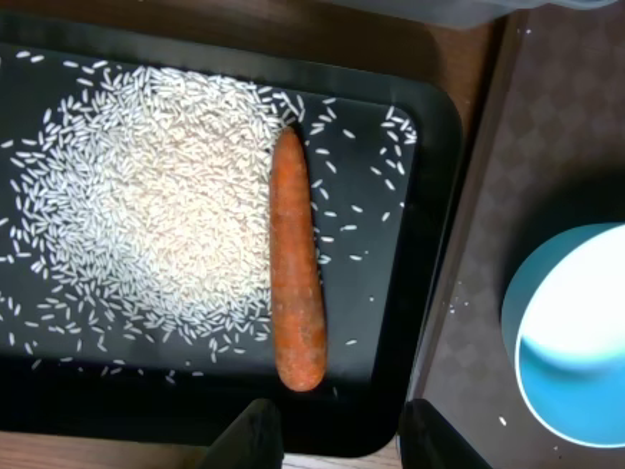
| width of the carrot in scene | 22 mm |
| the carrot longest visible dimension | 130 mm |
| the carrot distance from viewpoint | 230 mm |
